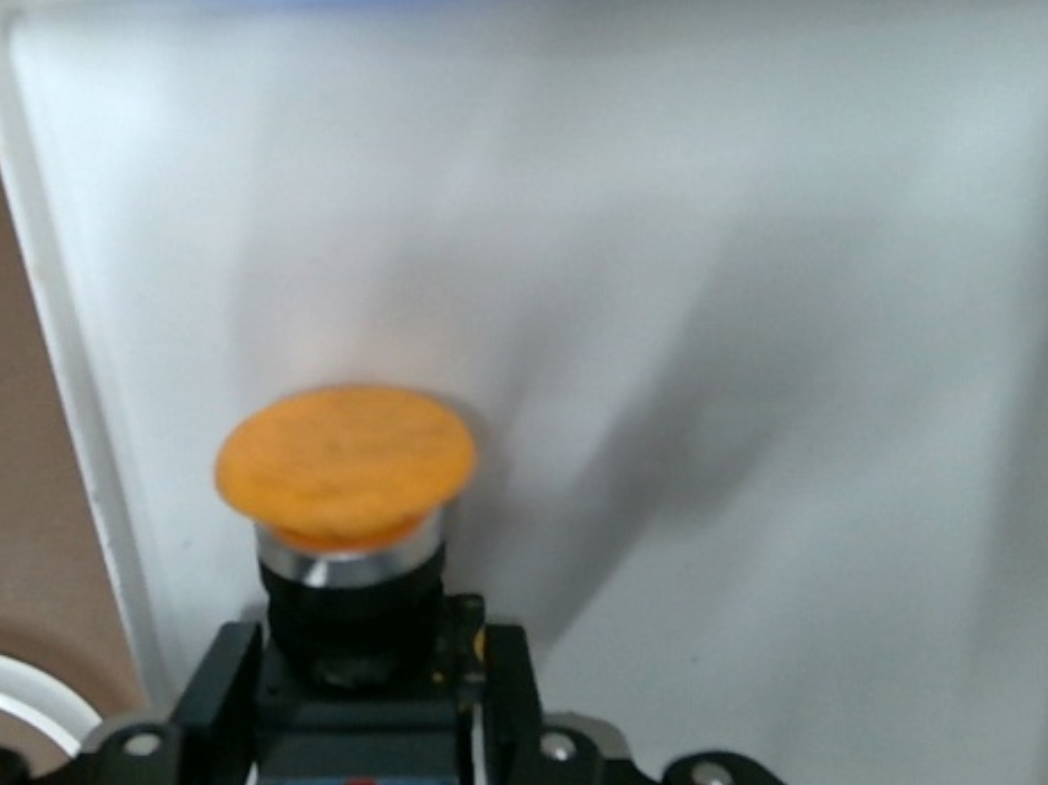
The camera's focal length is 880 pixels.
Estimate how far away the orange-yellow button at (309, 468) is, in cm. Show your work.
Physical size ≈ 3.8 cm
Edges: (216, 468), (472, 468)
Size in the image = 472 - 216 = 256 px
Distance = focal length × physical size / size in the image = 880 × 3.8 / 256 = 13.1 cm
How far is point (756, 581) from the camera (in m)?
0.158
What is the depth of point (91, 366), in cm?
14.9
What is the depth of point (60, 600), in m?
0.416
